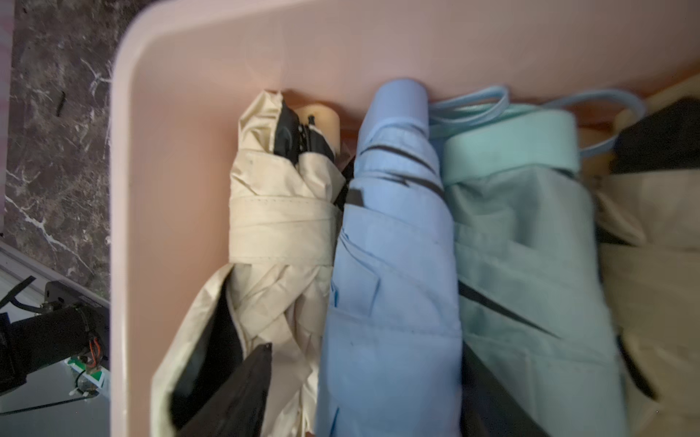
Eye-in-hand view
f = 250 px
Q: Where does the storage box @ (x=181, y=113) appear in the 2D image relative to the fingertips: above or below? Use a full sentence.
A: The storage box @ (x=181, y=113) appears above the fingertips in the 2D image.
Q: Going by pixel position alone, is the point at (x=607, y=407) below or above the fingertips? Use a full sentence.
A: In the picture, the point at (x=607, y=407) is below the fingertips.
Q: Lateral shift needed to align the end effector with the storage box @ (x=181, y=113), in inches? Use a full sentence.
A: The left/right gap between the gripper fingers and the storage box @ (x=181, y=113) measures 3.4 in left.
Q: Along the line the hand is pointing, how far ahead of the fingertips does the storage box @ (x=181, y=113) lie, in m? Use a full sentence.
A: Measured along the approach axis, the fingertips are short of the storage box @ (x=181, y=113) by 0.066 m.
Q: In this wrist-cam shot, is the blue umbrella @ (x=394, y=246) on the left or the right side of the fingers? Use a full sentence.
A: To bring the tool in line with the blue umbrella @ (x=394, y=246), nudge it right.
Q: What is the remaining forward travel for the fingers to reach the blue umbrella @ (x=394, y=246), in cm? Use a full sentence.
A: Depth-wise, along the approach, the blue umbrella @ (x=394, y=246) lies in front of the fingers by 1.1 cm.
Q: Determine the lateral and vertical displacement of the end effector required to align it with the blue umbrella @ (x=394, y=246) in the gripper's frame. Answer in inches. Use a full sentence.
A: The in-plane displacement from the gripper axis to the blue umbrella @ (x=394, y=246) amounts to 0.4 in right and 1.6 in up.
